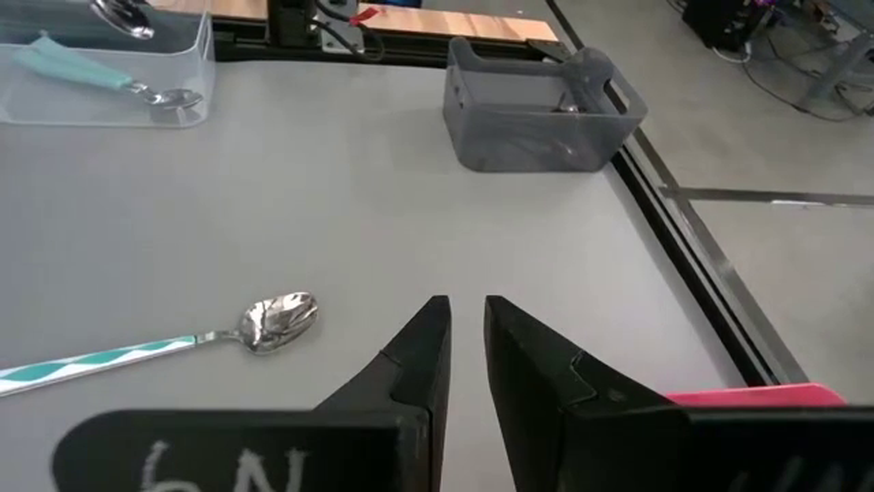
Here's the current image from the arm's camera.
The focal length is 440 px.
1. Compute the x-y correction (gripper frame, no approach) needed to point the gripper at the spoon seen at (280, 316). Give it in cm. Use a full sentence.
Aiming the tool tip at the spoon seen at (280, 316) without moving forward requires 11.8 cm to the left and 10.2 cm down.
2. I wonder which is closer to the gripper fingertips, the striped handle seen at (22, 377) or the grey bin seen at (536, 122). Use a full sentence.
Of the striped handle seen at (22, 377) and the grey bin, the one closer to the gripper's fingertips is the striped handle.
3. How far forward is the spoon seen at (280, 316), measured from the fingertips along where the gripper points? Give it in cm. Use a full sentence.
The fingertips would draw level with the spoon seen at (280, 316) after a forward move of 17.5 cm.
